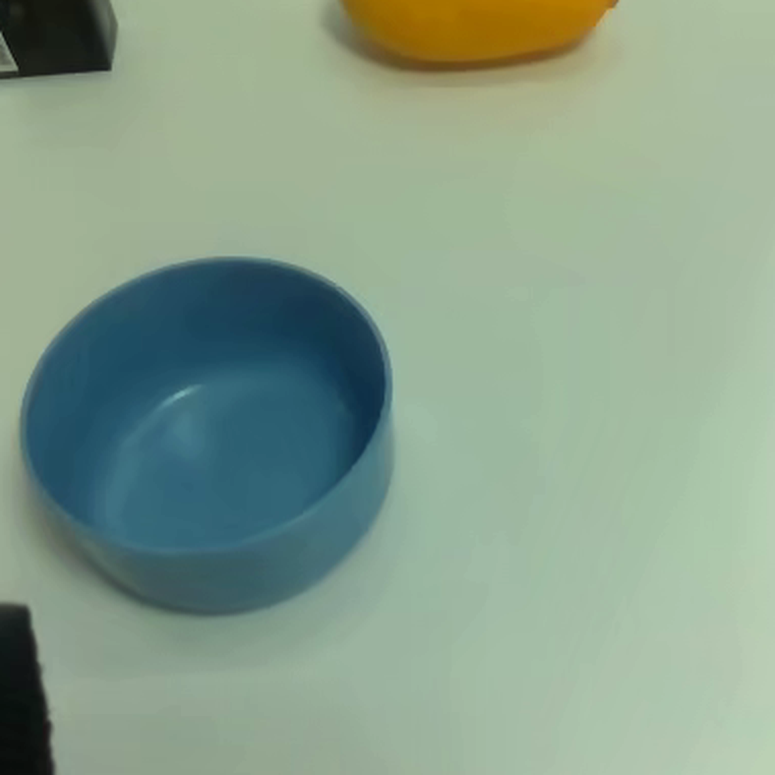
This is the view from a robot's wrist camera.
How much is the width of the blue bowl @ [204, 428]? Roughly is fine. 0.13 m
